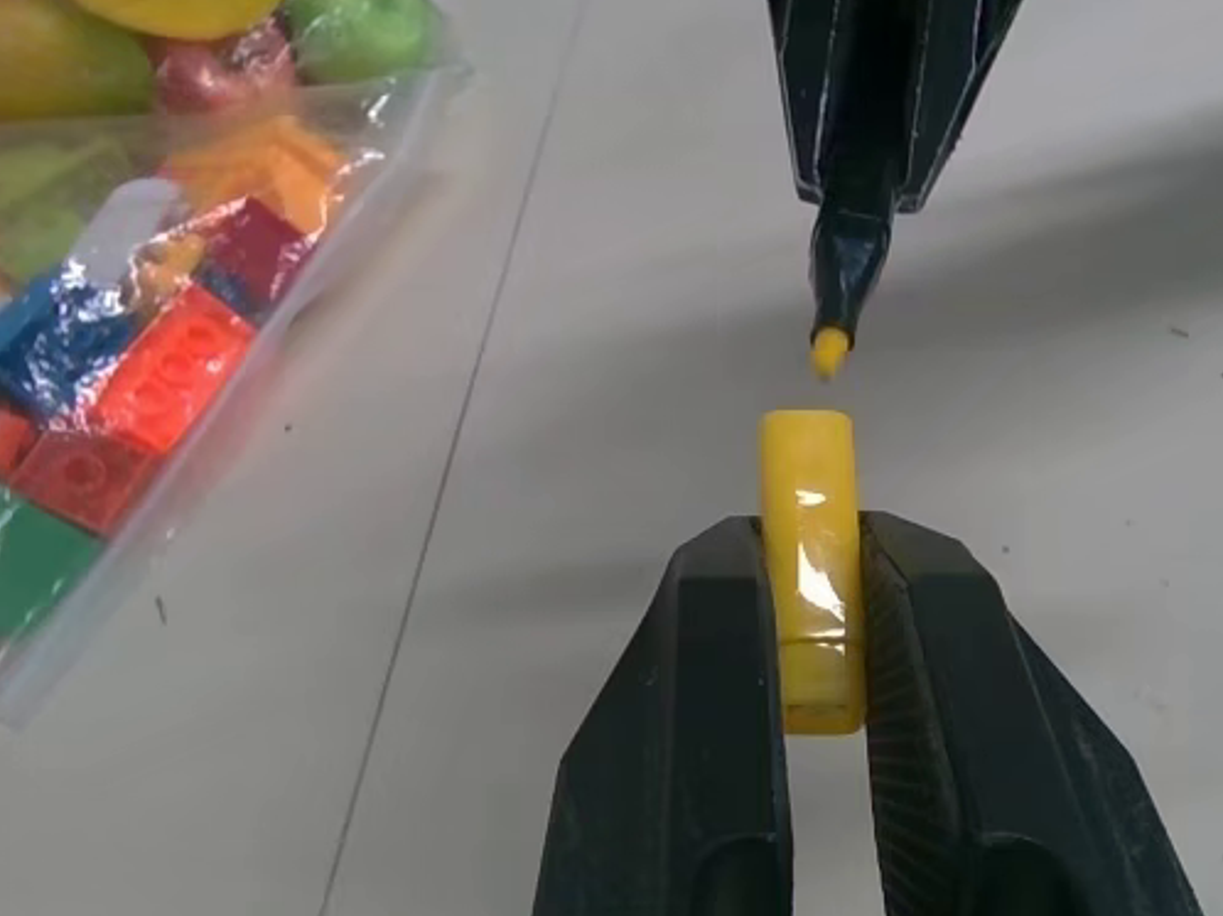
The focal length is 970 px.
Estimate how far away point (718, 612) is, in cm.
7.7
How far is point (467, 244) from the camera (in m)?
0.384
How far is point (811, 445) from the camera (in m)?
0.097
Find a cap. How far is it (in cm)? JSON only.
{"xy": [814, 543], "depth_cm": 9.3}
